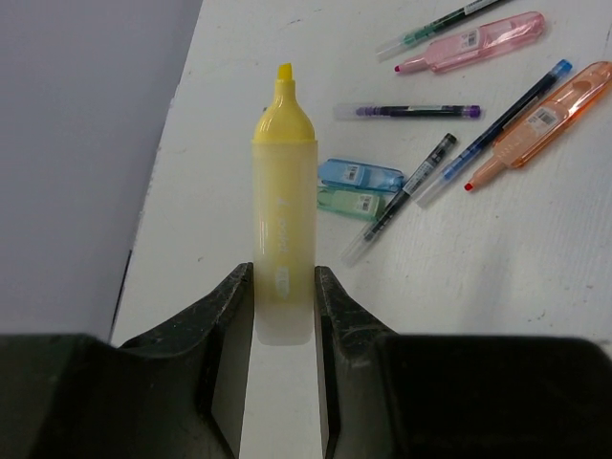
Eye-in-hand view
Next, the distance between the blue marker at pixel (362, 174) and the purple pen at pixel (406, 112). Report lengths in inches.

Straight line: 2.6 in.

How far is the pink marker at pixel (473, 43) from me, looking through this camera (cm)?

About 29.7 cm.

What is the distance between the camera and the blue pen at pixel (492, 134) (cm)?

The camera is 28.2 cm from the blue pen at pixel (492, 134).

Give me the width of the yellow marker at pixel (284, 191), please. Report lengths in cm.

Somewhere near 2.3 cm.

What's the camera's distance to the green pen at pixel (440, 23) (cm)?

Maybe 32.5 cm.

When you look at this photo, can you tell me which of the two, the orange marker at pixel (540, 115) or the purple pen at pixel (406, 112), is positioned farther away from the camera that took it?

My answer is the purple pen.

